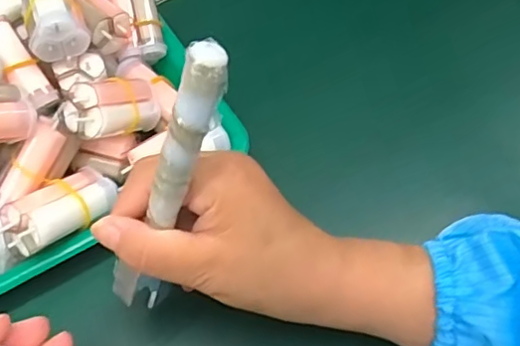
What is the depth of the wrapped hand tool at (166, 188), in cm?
26.5
